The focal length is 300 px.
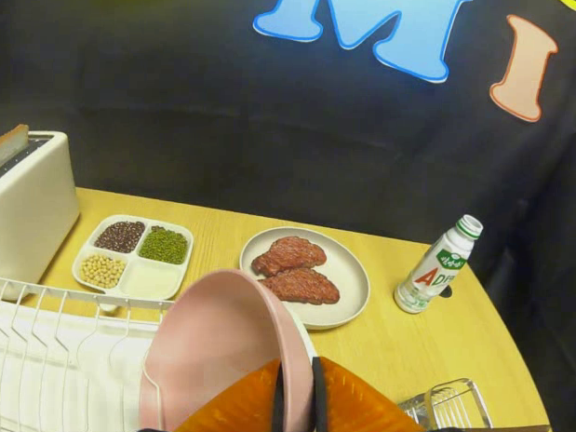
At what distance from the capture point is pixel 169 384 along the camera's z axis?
18.6cm

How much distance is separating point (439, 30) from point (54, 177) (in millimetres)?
654

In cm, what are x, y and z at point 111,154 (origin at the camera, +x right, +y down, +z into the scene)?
(-32.1, -13.6, 48.0)

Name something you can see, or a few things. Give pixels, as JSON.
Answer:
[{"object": "pink plate", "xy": [219, 343]}, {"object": "dish rack", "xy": [5, 360]}]

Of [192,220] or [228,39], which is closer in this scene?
[228,39]

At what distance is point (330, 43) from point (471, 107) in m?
0.30

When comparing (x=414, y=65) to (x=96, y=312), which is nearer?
(x=96, y=312)

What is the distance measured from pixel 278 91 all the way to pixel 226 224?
0.883 ft

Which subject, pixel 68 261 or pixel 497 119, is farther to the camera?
pixel 497 119

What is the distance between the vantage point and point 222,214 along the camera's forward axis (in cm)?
54.0

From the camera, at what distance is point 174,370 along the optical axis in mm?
193

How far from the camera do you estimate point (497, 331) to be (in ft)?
1.40

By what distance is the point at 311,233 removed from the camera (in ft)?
1.65

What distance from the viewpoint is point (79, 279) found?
0.31 meters

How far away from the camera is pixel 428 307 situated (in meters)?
0.45

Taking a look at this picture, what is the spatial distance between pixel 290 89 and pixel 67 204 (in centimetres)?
39.8

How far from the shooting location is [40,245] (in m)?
0.29

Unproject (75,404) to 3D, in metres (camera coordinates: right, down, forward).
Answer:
(-0.208, 0.196, 0.179)
